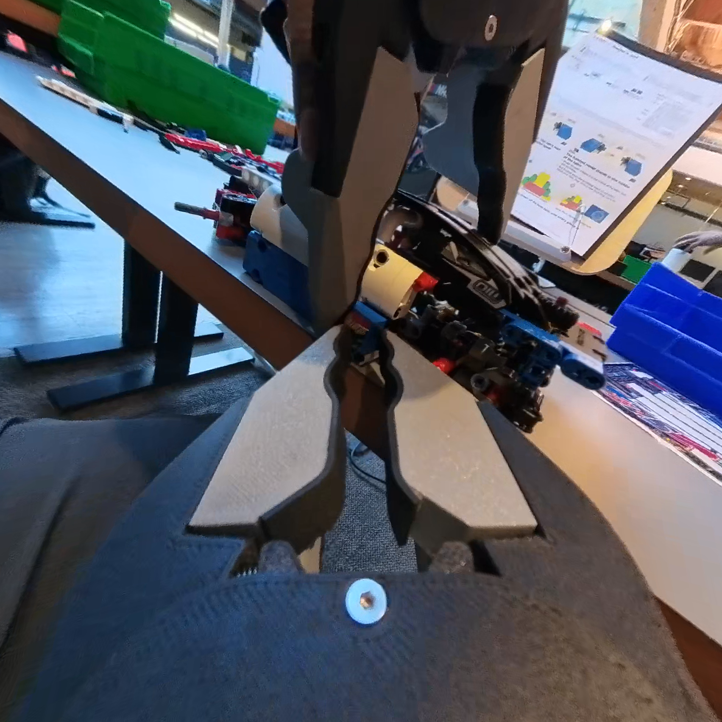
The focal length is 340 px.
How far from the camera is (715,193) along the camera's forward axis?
15.807ft

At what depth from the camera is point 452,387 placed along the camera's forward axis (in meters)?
0.100

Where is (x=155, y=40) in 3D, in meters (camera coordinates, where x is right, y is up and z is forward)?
(-0.293, 0.460, 0.503)

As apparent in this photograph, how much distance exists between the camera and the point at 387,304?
14.9cm

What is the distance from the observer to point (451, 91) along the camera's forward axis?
6.30 inches

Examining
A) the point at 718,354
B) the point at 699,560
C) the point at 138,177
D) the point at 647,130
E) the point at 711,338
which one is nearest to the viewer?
the point at 699,560

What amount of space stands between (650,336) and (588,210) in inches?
12.79

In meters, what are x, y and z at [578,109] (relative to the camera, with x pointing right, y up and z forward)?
(0.396, 0.457, 0.623)

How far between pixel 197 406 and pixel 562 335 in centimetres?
104.1

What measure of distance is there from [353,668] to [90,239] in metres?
2.058

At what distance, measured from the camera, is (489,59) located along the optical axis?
12.8 cm

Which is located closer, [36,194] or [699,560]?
[699,560]

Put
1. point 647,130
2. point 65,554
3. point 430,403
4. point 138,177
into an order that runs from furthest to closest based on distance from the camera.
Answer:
1. point 647,130
2. point 138,177
3. point 65,554
4. point 430,403

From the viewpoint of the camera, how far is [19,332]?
3.250ft

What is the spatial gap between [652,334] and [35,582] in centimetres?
51.5

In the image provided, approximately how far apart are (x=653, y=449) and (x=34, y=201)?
230.8 centimetres

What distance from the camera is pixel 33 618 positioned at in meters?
0.131

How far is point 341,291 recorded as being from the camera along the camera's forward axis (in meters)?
0.141

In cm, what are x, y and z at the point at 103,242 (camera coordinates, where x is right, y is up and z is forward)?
(-118.3, 54.3, 159.9)

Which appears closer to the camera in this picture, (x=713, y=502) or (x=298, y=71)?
(x=298, y=71)

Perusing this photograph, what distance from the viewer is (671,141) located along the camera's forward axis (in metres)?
0.574

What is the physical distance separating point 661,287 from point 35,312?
1.533 m
